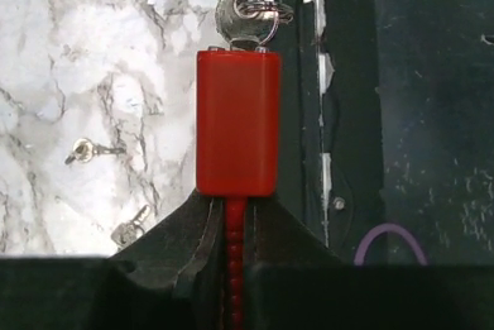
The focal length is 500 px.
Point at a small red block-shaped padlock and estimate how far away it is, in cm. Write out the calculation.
Pixel: (236, 82)
Endpoints: (237, 195), (238, 51)
Span in pixels = √((238 - 237)² + (195 - 51)²) = 144 px
Physical span ≈ 3.0 cm
Distance = focal length · physical span / span in pixels = 500 · 3.0 / 144 = 10.4 cm
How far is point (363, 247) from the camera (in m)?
0.476
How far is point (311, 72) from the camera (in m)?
0.483
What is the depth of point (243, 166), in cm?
10.3
